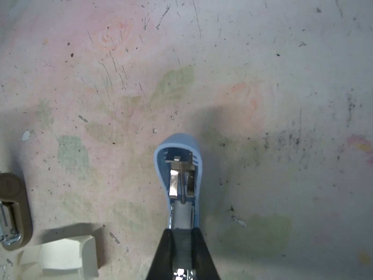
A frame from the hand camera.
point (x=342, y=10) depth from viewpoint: 0.140 meters
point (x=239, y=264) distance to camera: 0.116 meters
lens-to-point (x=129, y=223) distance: 0.133 meters
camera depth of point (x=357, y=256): 0.108 meters
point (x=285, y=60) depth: 0.139 meters
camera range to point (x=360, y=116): 0.124 meters
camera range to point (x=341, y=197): 0.116 meters
